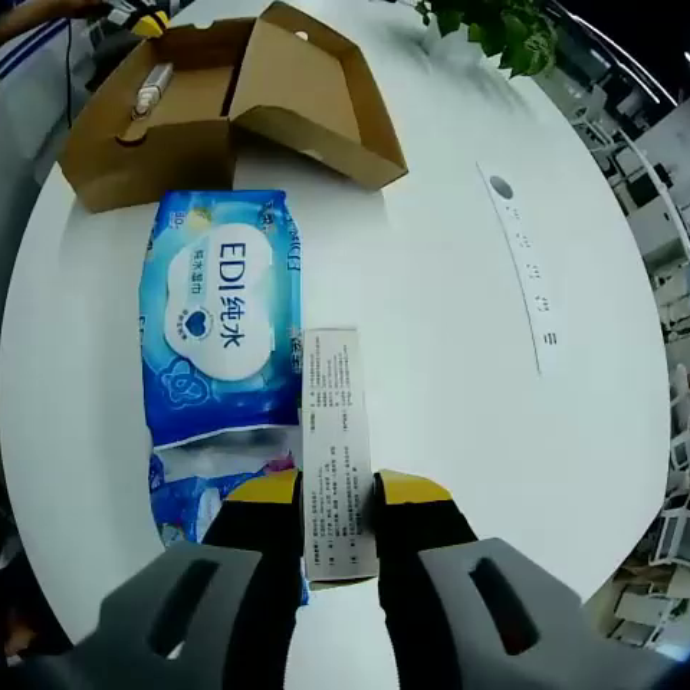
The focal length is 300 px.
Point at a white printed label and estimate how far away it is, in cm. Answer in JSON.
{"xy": [335, 437], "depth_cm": 11.5}
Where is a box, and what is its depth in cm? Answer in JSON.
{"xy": [115, 157], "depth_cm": 15.4}
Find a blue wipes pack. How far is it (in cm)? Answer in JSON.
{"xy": [220, 341], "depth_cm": 18.0}
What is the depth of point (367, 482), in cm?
10.6
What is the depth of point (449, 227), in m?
0.289
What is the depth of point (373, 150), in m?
0.267
